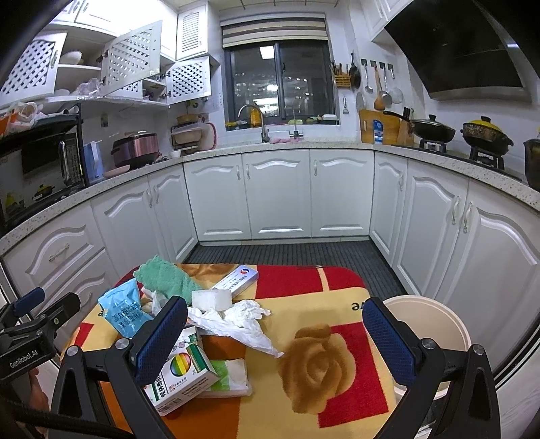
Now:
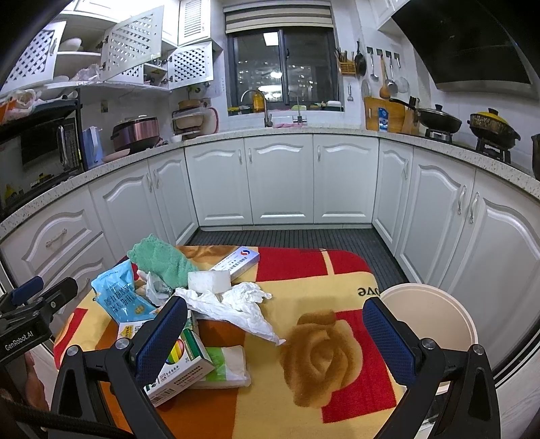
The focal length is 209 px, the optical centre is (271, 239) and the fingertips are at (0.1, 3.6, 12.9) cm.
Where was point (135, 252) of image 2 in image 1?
[141, 272]
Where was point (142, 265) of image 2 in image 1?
[148, 284]
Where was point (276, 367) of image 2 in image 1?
[275, 378]
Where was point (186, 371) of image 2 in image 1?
[193, 383]
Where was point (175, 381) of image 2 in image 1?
[183, 391]
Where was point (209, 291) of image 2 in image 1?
[212, 309]
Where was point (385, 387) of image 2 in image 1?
[378, 393]
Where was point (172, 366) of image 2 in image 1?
[180, 378]
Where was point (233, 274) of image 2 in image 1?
[233, 292]
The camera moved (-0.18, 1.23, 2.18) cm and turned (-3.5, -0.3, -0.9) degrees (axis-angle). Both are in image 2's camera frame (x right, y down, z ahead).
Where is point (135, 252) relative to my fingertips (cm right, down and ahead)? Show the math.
Match in image 1: (141, 272)
Lens distortion: too large to triangulate
Depth by eye ~ 26.3 cm
Right of the camera ~ -20.3 cm
Down from the camera ~ 1.9 cm
From the fingertips = (right, down, depth) - fingertips = (-20.3, 1.9, 26.3) - (0.1, 3.6, 12.9) = (-20.4, -1.7, 13.4) cm
Would closing now pinch that exact spot? no
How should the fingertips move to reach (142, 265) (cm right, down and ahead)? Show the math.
Match in image 1: (148, 284)
Lens distortion: too large to triangulate
Depth by eye ~ 27.1 cm
Right of the camera ~ -19.5 cm
Down from the camera ~ 3.9 cm
From the fingertips = (right, down, depth) - fingertips = (-19.5, 3.9, 27.1) - (0.1, 3.6, 12.9) = (-19.6, 0.3, 14.2) cm
Would closing now pinch that exact spot? no
